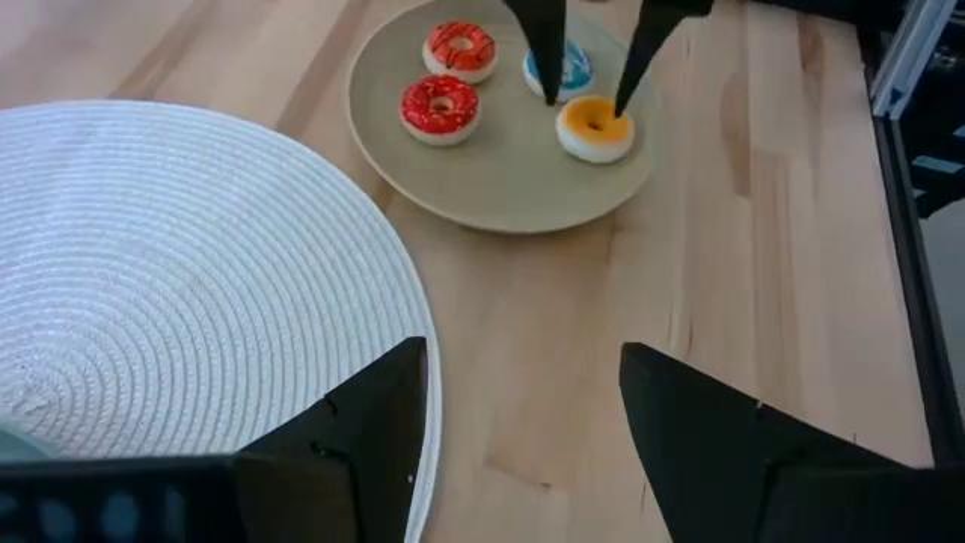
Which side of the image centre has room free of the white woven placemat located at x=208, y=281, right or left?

Right

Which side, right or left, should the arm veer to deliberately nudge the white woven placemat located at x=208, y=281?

Left

